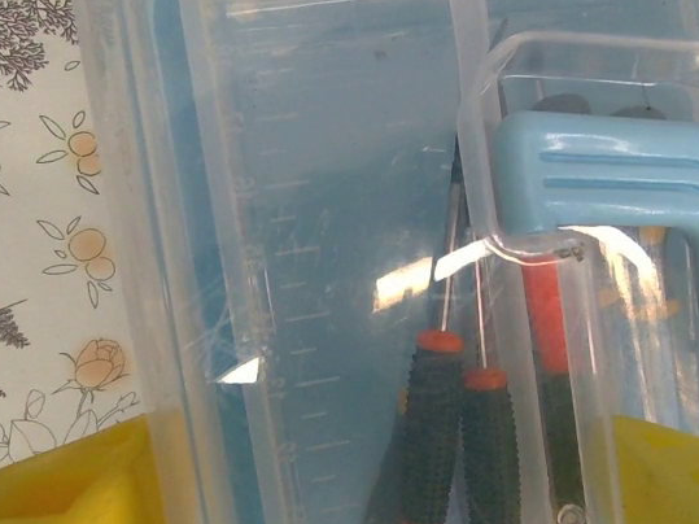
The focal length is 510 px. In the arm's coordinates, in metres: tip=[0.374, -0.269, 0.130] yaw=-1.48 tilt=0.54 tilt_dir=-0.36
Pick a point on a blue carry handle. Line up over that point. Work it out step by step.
Blue carry handle: pixel (569, 169)
Where the gripper would land: (323, 351)
Error right in the image ≈ 0.029 m
Error up in the image ≈ 0.049 m
Image right, in the arm's axes = (cos(yaw), sin(yaw)) = (cos(-1.48), sin(-1.48)) = (0.091, -0.996)
Image up, in the arm's axes = (-sin(yaw), cos(yaw)) = (0.996, 0.091)
Move = error right × image right + error up × image up = 0.029 × (0.091, -0.996) + 0.049 × (0.996, 0.091) = (0.051, -0.024) m
Goal = tip + move = (0.374, -0.269) + (0.051, -0.024) = (0.425, -0.293) m
Length of the move = √(0.051² + (-0.024)²) = 0.056 m
Already lined up (within 0.02 m)? 0.056 ≥ 0.02, so no
